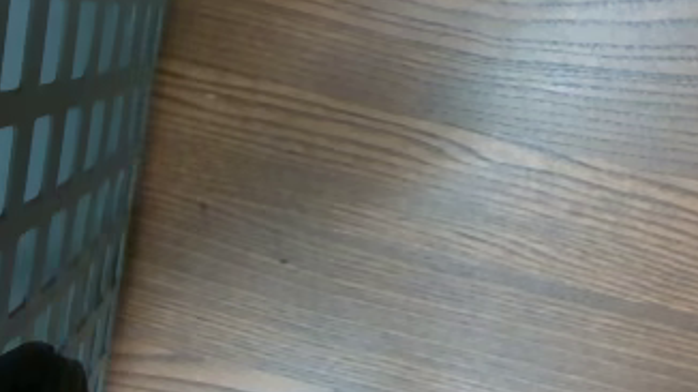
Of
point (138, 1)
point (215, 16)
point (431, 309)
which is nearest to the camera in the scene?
point (138, 1)

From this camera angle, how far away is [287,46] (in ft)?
1.209

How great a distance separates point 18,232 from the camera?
8.56 inches

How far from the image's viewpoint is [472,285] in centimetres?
38.8

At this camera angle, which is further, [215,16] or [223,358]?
[223,358]

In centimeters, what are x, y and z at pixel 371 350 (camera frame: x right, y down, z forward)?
(1.4, 8.6, 40.1)

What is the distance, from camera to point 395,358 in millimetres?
401

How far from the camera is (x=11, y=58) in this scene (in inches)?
7.32

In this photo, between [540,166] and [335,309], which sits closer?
[540,166]

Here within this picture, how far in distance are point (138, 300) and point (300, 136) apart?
0.133m

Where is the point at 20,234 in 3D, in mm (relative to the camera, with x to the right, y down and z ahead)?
(-99, 11, 220)

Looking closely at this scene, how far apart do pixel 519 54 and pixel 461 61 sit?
3.1 cm

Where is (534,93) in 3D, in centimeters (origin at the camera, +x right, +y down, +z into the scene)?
(9.9, -5.5, 36.2)

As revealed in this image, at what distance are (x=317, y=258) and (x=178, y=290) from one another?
8.1 centimetres

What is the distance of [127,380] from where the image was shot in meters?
0.419

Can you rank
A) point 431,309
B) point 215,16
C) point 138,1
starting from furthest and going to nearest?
point 431,309
point 215,16
point 138,1

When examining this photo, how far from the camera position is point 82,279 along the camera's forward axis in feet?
0.985

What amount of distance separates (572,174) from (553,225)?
1.19 inches

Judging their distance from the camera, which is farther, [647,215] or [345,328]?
[345,328]

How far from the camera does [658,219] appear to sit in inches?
14.57

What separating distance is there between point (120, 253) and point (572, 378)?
0.256 m

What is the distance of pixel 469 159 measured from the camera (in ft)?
1.222

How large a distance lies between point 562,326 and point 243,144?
20.4 cm
